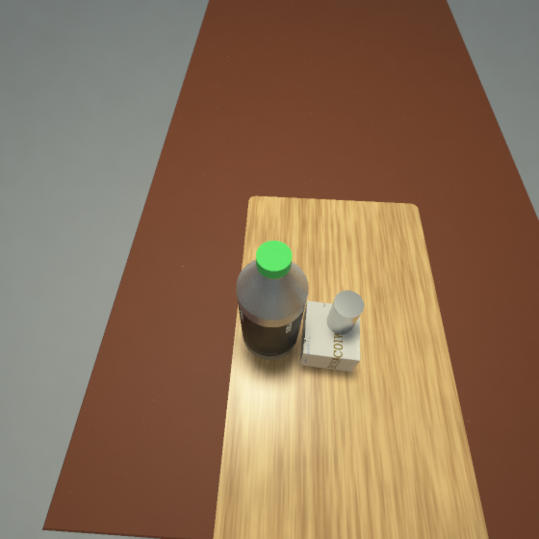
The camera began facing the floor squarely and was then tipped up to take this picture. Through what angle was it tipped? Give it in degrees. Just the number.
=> 31
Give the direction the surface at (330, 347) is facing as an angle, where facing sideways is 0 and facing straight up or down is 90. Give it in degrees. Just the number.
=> 90
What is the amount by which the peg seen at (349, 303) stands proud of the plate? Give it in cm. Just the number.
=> 4.9
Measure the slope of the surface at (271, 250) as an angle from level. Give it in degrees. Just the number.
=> 0
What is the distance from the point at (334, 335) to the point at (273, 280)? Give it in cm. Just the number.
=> 13.5
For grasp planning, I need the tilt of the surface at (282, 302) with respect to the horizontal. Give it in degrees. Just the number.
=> 59
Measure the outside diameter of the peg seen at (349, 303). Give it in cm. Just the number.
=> 3.1
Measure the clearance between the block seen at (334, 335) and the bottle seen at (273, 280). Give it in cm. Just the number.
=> 0.5
